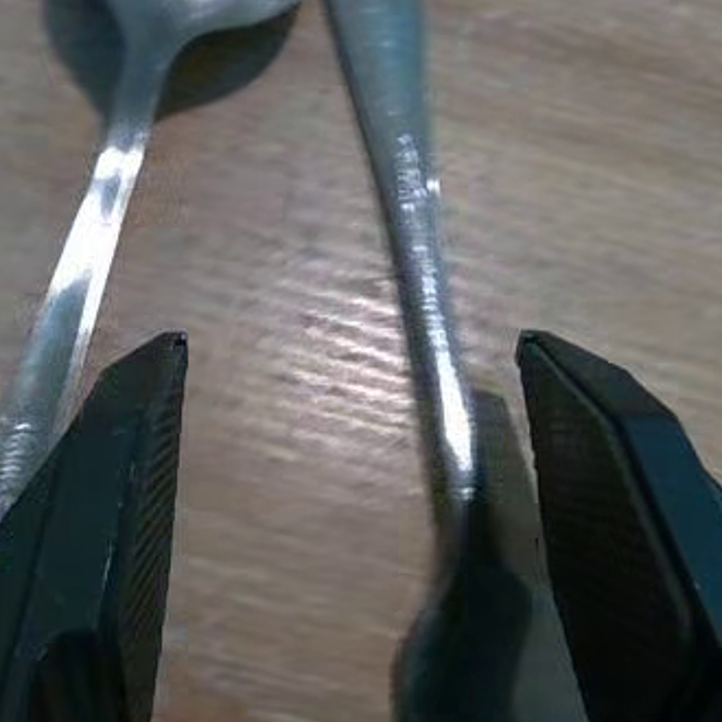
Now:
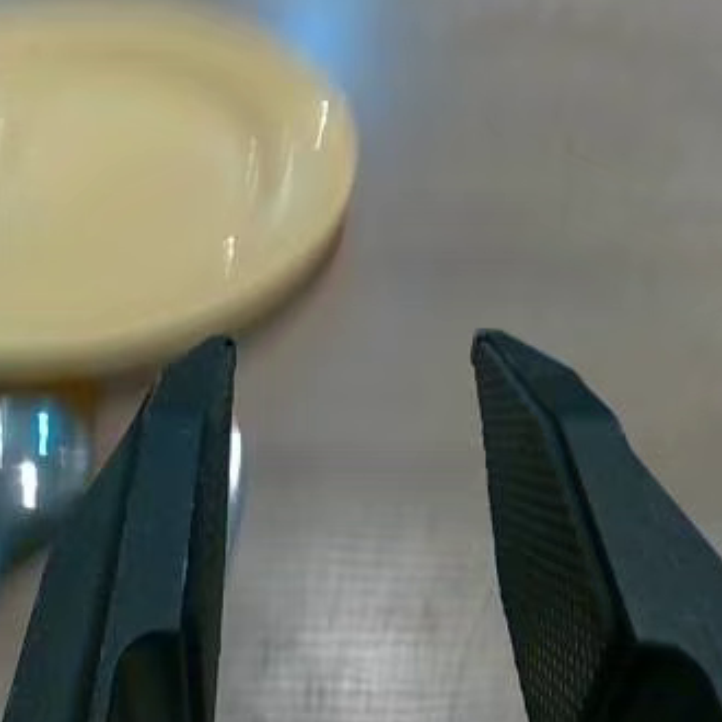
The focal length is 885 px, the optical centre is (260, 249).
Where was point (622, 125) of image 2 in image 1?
out of view
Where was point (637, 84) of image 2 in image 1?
out of view
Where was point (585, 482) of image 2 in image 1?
on the gripper
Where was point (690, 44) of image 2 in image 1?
out of view
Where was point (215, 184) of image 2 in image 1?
out of view
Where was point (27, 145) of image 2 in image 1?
out of view
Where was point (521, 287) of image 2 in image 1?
out of view
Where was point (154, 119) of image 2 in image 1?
out of view
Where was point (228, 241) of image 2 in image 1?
out of view
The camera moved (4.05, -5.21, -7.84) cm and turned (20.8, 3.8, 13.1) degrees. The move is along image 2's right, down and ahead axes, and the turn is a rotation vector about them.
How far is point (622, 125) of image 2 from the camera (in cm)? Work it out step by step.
In image 1: out of view, so can't triangulate
Estimated depth ≈ 33.9 cm
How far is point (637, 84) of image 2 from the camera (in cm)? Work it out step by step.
In image 1: out of view, so can't triangulate
Estimated depth ≈ 36.3 cm
